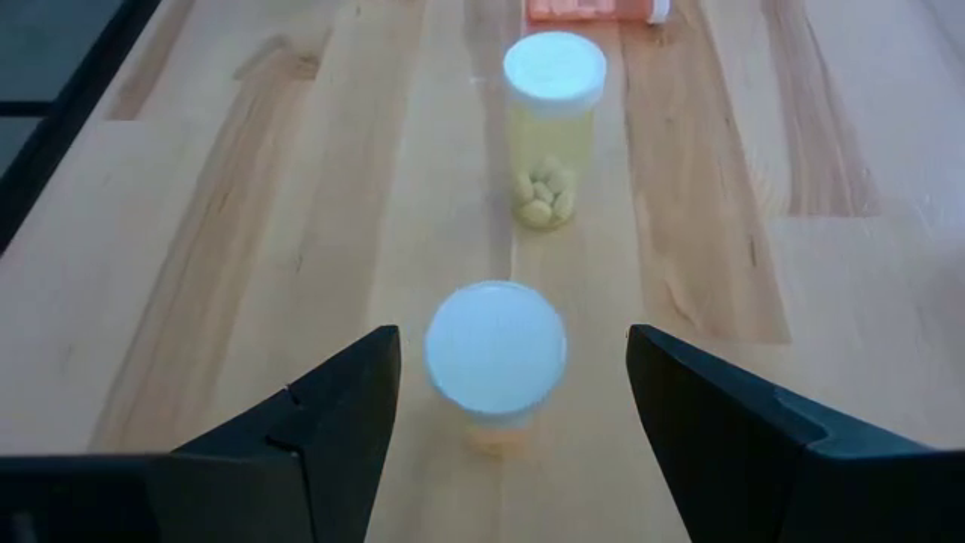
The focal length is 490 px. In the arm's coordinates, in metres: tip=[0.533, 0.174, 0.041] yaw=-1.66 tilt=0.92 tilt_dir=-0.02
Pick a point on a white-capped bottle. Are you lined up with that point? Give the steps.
White-capped bottle: pixel (495, 352)
Going straight down, the gripper lands at: (526, 349)
Gap right in the picture ≈ -0.006 m
Gap up in the picture ≈ -0.007 m
Picture right, in the arm's axes = (cos(yaw), sin(yaw)) = (cos(-1.66), sin(-1.66)) = (-0.089, -0.996)
Picture up, in the arm's axes = (-sin(yaw), cos(yaw)) = (0.996, -0.089)
Move = gap right × picture right + gap up × picture up = -0.006 × (-0.089, -0.996) + (-0.007) × (0.996, -0.089) = (-0.006, 0.007) m
Goal = tip + move = (0.533, 0.174) + (-0.006, 0.007) = (0.527, 0.181) m
Length of the move = √((-0.006)² + 0.007²) = 0.009 m
Lined up (within 0.02 m)? 0.009 < 0.02, so yes
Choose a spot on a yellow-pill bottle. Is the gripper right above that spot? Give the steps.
Yellow-pill bottle: pixel (554, 112)
Going straight down, the gripper lands at: (526, 349)
Gap right in the picture ≈ 0.010 m
Gap up in the picture ≈ 0.060 m
Picture right, in the arm's axes = (cos(yaw), sin(yaw)) = (cos(-1.66), sin(-1.66)) = (-0.089, -0.996)
Picture up, in the arm's axes = (-sin(yaw), cos(yaw)) = (0.996, -0.089)
Move = gap right × picture right + gap up × picture up = 0.010 × (-0.089, -0.996) + 0.060 × (0.996, -0.089) = (0.059, -0.015) m
Goal = tip + move = (0.533, 0.174) + (0.059, -0.015) = (0.592, 0.159) m
Length of the move = √(0.059² + (-0.015)²) = 0.061 m
Lined up (within 0.02 m)? 0.061 ≥ 0.02, so no
